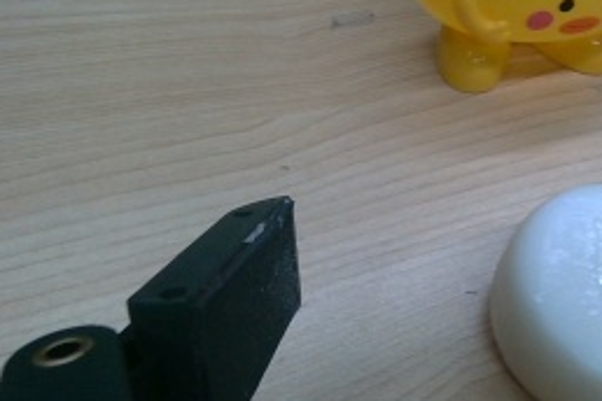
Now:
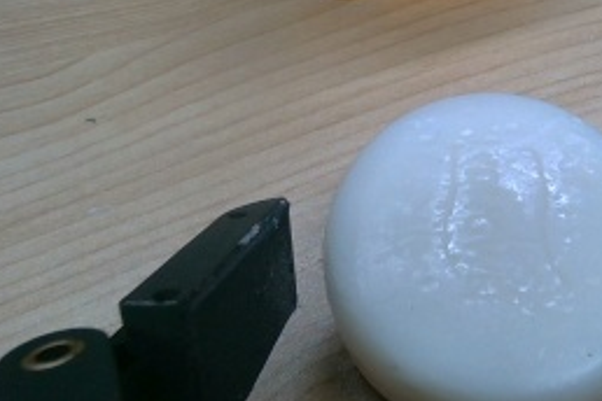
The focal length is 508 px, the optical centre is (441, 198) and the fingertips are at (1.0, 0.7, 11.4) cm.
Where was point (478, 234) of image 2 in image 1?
out of view
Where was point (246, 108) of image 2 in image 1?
[401, 170]
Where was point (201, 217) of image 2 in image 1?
[377, 250]
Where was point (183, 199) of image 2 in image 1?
[360, 235]
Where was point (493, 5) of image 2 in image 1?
[581, 111]
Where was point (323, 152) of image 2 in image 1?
[462, 211]
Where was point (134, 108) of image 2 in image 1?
[317, 162]
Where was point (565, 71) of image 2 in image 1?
out of view
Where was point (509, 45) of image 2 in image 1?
[595, 143]
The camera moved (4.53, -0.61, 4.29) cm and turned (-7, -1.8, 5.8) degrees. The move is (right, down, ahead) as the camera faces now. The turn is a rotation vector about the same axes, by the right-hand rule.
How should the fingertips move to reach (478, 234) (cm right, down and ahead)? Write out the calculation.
Same point in image 1: out of view, so can't triangulate
Depth by eye ≈ 8.9 cm
Right of the camera = (x - centre x) * depth / focal length = (478 - 441) * 8.9 / 508 = 0.6 cm
Down from the camera = (y - centre y) * depth / focal length = (234 - 198) * 8.9 / 508 = 0.6 cm
From the fingertips = (right, down, depth) - fingertips = (0.6, 0.6, 8.9) - (1.0, 0.7, 11.4) = (-0.4, -0.1, -2.5) cm
Would closing now pinch that exact spot? yes
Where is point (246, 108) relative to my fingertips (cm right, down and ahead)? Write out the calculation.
Same point in image 1: (401, 170)
Lens distortion: small
Without the rotation = (401, 170) rotated by (7, 1.8, -5.8) degrees = (411, 111)
Parallax in x = 411 - 246 = 165 px
Pixels from centre = 411 - 441 = -30 px
Depth = (focal length * move right - pixels from centre * move ahead) / parallax = (508 * 4.53 - (-30) * 4.29) / 165 = (2301.24 - (-128.7)) / 165 = 2429.94 / 165 = 14.7 cm
Right of the camera = (x - centre x) * depth / focal length = (246 - 441) * 14.7 / 508 = -5.6 cm
Down from the camera = (y - centre y) * depth / focal length = (108 - 198) * 14.7 / 508 = -2.6 cm
From the fingertips = (right, down, depth) - fingertips = (-5.6, -2.6, 14.7) - (1.0, 0.7, 11.4) = (-6.6, -3.3, 3.3) cm
Would closing now pinch that exact spot? no
